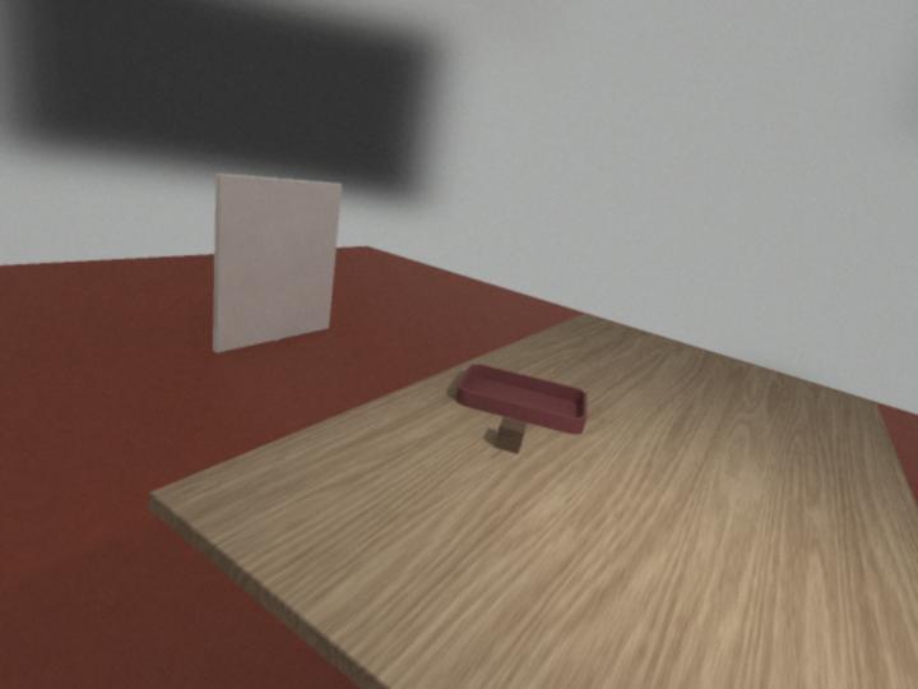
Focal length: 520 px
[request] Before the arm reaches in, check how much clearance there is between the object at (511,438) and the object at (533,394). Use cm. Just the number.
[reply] 9
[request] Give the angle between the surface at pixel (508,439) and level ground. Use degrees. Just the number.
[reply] 90
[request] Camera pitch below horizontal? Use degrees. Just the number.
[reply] 19
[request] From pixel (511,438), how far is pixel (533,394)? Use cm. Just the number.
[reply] 29
